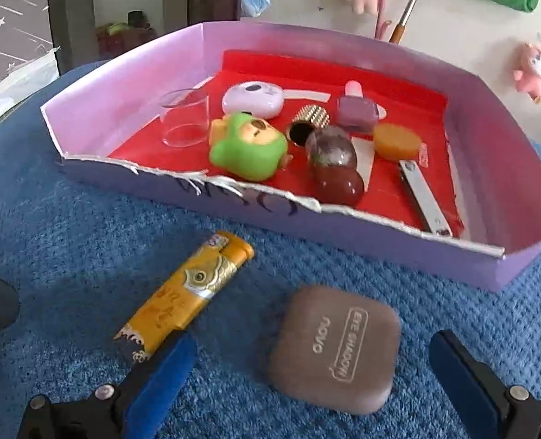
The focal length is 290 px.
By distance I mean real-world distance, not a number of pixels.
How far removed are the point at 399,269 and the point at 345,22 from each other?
115.9cm

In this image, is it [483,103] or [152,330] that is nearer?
[152,330]

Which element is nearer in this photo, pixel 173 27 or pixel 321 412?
pixel 321 412

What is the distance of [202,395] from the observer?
9.5 centimetres

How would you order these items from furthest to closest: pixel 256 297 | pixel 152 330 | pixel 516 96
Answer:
pixel 516 96, pixel 256 297, pixel 152 330

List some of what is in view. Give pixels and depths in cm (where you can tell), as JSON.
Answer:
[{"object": "green bear toy", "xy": [247, 147], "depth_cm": 14.9}, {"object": "blue textured cloth", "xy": [518, 328], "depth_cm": 10.5}, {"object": "clear plastic cup", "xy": [185, 117]}, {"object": "white oval case", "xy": [254, 99], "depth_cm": 21.2}, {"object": "red floor", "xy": [393, 194], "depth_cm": 16.8}, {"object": "brown rounded-square eyeshadow compact", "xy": [335, 354], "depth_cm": 9.1}]

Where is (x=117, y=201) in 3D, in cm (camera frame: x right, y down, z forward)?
(-10.1, -1.4, 16.7)

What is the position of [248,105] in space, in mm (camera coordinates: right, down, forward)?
(-19, -91, 213)

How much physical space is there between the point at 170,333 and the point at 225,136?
0.344ft

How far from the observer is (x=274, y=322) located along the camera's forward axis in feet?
0.382

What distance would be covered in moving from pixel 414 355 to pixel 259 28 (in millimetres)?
320

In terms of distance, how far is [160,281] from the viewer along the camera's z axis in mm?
129

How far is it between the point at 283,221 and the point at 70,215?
147 millimetres

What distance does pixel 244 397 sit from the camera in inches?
3.74

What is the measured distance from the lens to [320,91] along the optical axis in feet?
0.877

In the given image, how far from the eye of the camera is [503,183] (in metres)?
0.140

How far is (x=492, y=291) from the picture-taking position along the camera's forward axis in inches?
4.81

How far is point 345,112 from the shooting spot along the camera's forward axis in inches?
8.36
